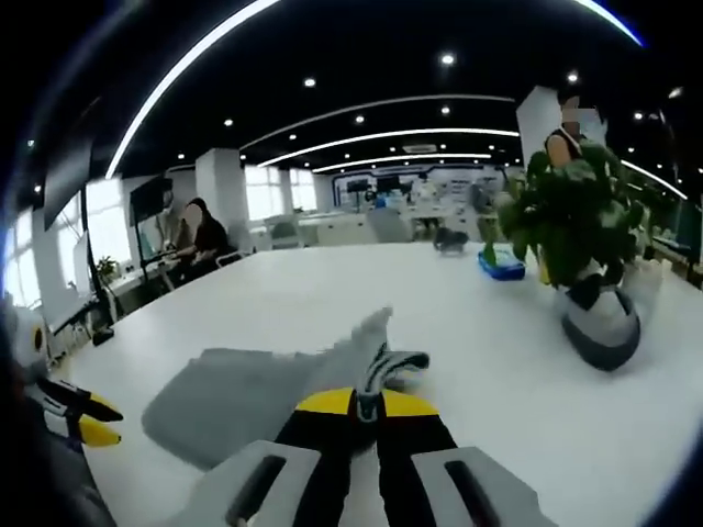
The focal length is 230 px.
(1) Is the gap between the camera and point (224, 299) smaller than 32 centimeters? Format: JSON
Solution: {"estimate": false}
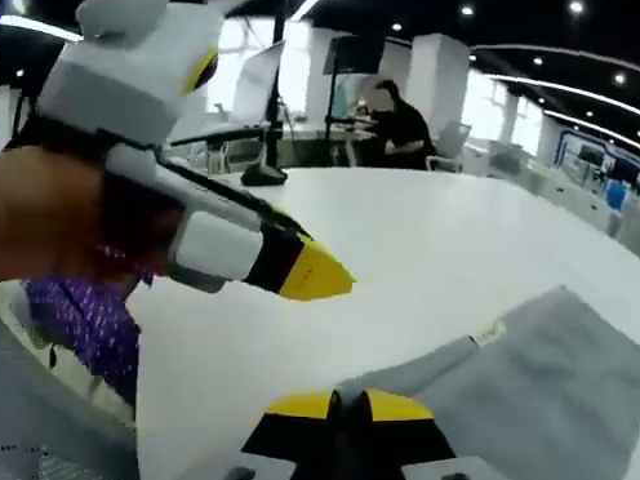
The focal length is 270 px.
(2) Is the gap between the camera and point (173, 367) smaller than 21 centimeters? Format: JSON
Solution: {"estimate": true}
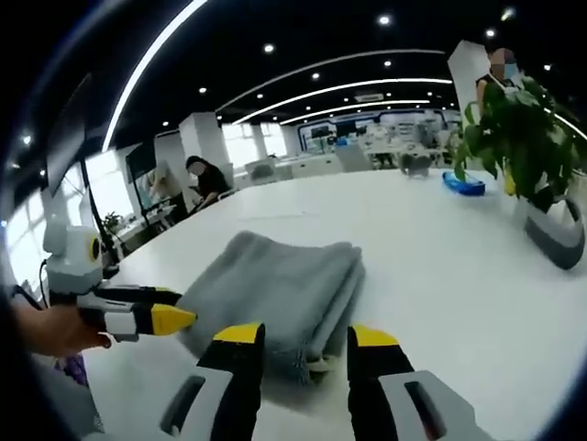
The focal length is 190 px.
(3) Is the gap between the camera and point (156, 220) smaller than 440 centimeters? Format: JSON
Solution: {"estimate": true}
